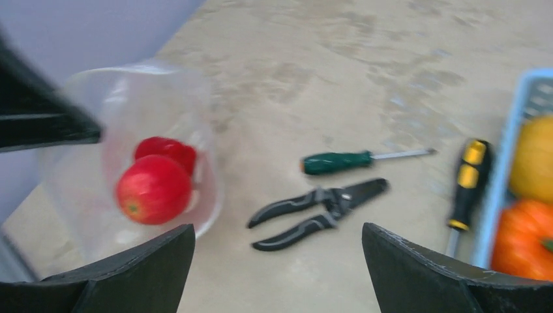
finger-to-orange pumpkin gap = 20.9 cm
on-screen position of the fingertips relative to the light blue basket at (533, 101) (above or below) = Below
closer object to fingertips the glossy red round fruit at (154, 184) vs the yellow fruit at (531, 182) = The glossy red round fruit
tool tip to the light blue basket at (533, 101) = 29.7 cm
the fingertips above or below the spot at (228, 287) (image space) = Above
